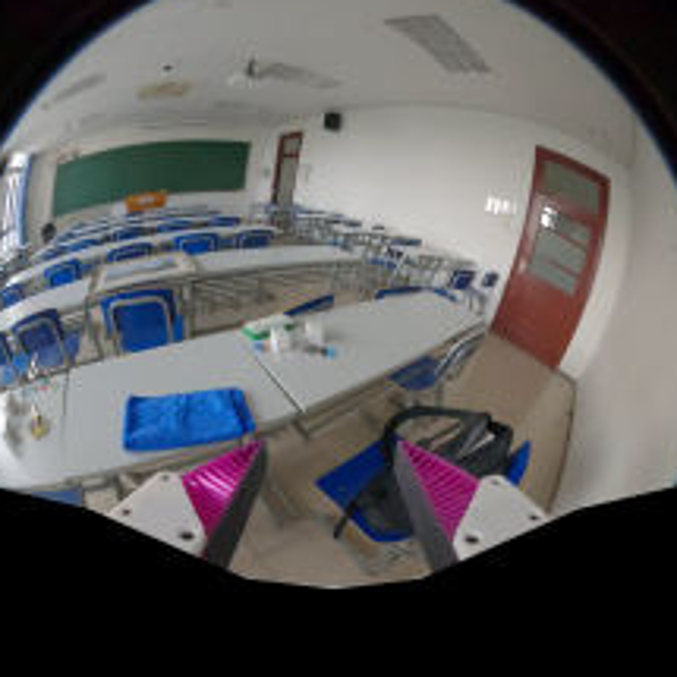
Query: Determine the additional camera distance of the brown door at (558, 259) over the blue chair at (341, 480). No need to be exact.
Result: 182 cm
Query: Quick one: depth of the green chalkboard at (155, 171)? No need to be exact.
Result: 450 cm
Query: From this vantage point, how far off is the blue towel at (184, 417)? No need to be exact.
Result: 51 cm
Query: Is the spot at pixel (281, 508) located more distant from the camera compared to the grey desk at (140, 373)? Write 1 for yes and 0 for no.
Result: 1
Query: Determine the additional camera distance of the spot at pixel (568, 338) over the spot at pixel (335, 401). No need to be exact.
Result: 211 cm
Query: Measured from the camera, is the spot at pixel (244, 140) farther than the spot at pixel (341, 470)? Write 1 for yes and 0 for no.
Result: 1
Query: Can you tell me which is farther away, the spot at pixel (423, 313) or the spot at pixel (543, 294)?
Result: the spot at pixel (543, 294)
